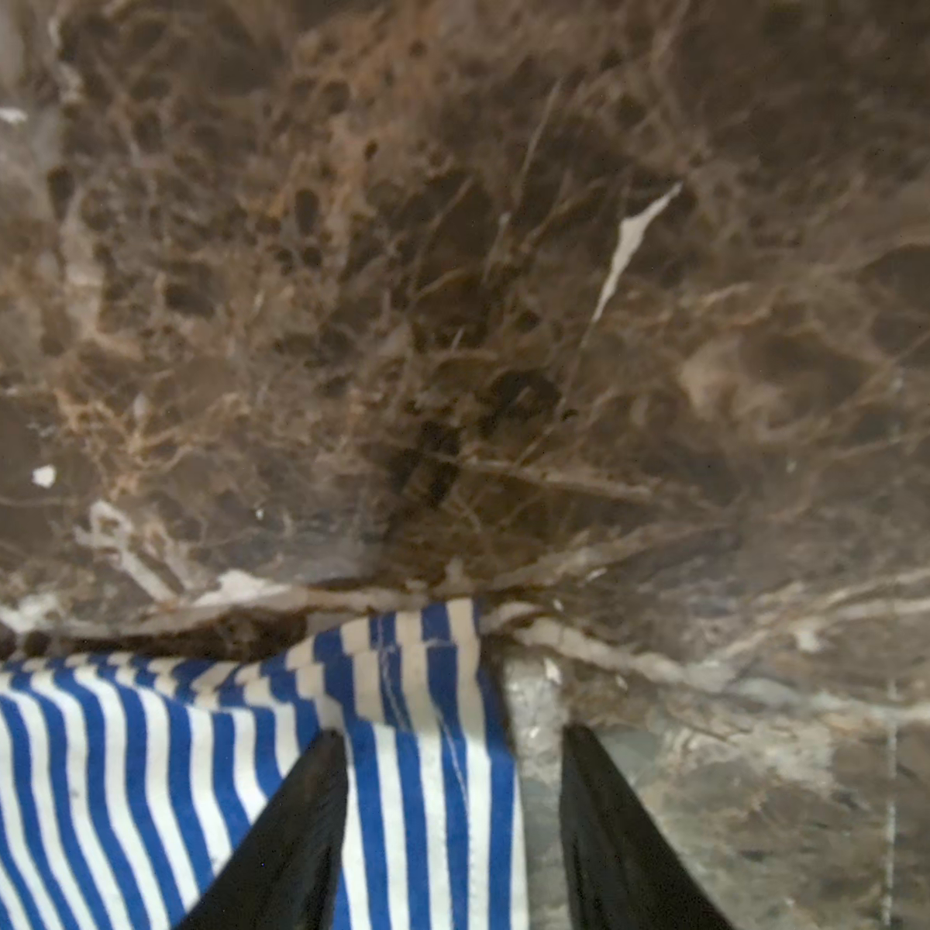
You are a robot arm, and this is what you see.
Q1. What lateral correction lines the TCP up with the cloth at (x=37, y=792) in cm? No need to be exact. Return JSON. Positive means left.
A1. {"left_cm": 9}

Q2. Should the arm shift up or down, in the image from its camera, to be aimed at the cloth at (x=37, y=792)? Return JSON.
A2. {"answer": "down"}

